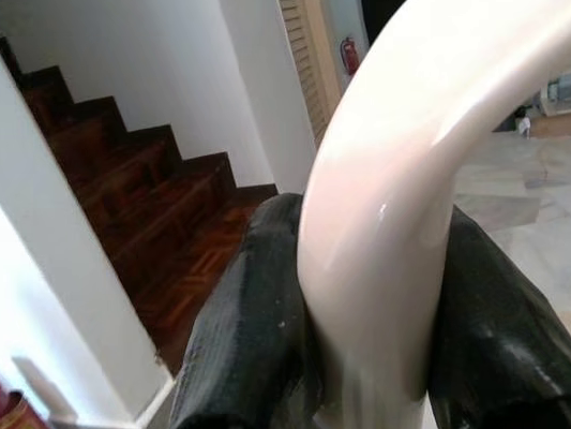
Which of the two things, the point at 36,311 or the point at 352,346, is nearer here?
the point at 352,346

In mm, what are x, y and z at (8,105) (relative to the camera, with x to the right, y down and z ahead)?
(-521, -205, 835)

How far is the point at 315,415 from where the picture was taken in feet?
0.222

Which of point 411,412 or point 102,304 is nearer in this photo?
point 411,412

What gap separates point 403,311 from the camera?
0.059 metres

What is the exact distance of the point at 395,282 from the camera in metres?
0.056

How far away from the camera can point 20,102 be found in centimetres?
85.2

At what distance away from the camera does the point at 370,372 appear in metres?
0.063

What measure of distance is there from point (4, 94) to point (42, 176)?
0.161 metres

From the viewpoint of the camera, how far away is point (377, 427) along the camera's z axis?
0.231 ft

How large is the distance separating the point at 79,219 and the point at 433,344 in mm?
976

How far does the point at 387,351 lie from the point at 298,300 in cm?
1.5

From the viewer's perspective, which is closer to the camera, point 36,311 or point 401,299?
point 401,299

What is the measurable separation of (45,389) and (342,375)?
1.264 metres

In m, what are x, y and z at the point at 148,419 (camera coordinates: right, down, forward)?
(-0.325, 0.487, 1.025)

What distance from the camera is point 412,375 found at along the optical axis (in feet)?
0.222

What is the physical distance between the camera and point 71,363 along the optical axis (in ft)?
3.224

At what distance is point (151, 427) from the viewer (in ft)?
3.367

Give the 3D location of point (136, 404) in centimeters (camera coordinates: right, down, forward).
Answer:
(-35.1, 44.9, 102.2)

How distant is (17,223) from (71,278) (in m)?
0.148

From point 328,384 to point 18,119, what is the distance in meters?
0.958
